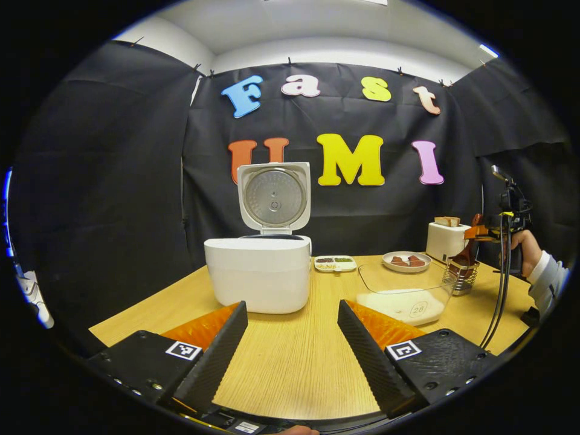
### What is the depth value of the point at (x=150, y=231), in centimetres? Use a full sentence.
Looking through the camera, the point at (x=150, y=231) is about 76.1 centimetres away.

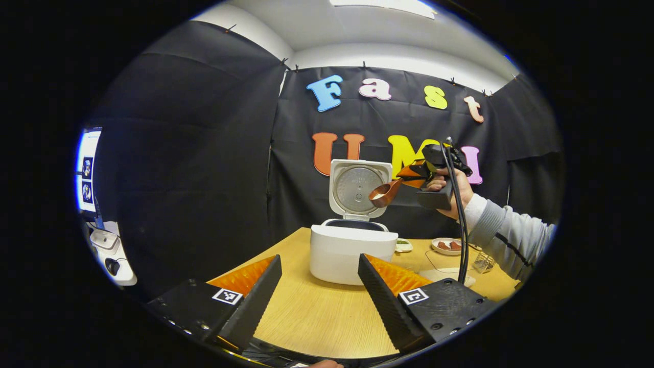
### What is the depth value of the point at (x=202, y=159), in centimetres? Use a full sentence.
Looking through the camera, the point at (x=202, y=159) is about 59.4 centimetres away.

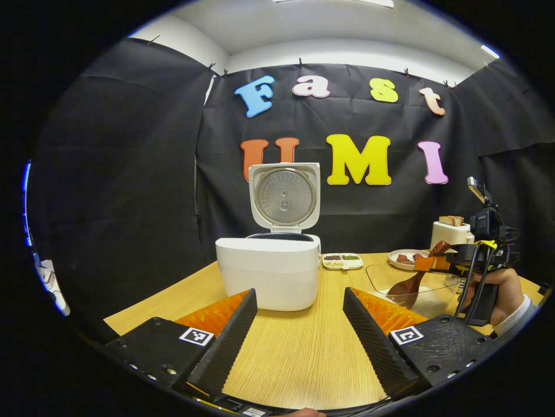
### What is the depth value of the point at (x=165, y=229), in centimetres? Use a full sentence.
Looking through the camera, the point at (x=165, y=229) is about 82.5 centimetres away.

